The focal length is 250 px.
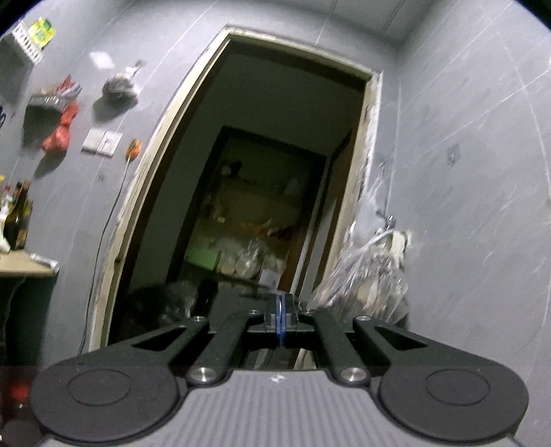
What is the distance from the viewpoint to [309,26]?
3.125 ft

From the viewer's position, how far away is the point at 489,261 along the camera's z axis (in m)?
0.351

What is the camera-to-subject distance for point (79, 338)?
657mm

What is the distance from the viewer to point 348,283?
0.520 m

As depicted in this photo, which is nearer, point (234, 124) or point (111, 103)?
point (111, 103)

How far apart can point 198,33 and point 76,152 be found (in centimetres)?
75.6

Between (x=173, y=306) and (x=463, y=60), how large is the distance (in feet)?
6.471

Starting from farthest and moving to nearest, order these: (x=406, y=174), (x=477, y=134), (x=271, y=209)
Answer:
(x=271, y=209), (x=406, y=174), (x=477, y=134)

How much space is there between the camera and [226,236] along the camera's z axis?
2.051 m

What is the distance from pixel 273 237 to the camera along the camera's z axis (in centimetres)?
207.2

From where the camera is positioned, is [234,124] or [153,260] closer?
[153,260]

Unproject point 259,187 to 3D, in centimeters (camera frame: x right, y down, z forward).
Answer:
(-15.9, -42.4, 213.3)

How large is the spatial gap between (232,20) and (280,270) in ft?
5.746

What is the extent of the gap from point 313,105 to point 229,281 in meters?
1.510

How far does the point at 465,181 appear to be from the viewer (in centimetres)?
46.9

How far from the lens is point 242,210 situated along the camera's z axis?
210.6 cm

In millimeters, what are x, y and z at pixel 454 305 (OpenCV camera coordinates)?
(353, 137, 413)

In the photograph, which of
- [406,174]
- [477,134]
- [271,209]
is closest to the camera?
[477,134]

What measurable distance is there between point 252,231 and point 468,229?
5.752 ft

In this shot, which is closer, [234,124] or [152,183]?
[152,183]

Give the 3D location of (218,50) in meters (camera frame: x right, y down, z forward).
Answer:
(-0.268, -0.838, 0.897)

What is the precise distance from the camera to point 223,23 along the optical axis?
2.918ft

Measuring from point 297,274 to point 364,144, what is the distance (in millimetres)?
1267
